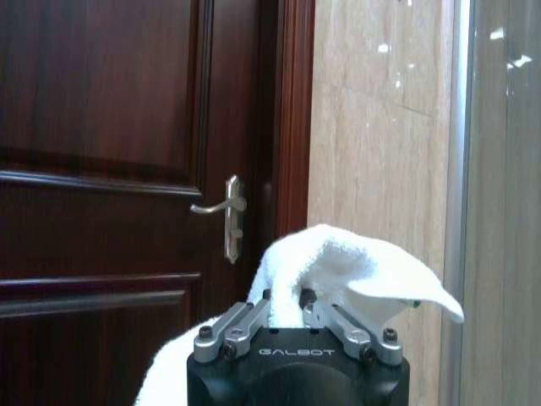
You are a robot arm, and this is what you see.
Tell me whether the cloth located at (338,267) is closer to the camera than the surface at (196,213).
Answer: yep
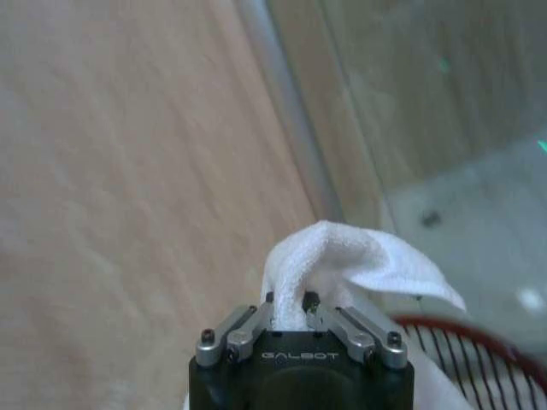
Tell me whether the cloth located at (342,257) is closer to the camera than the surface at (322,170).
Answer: yep
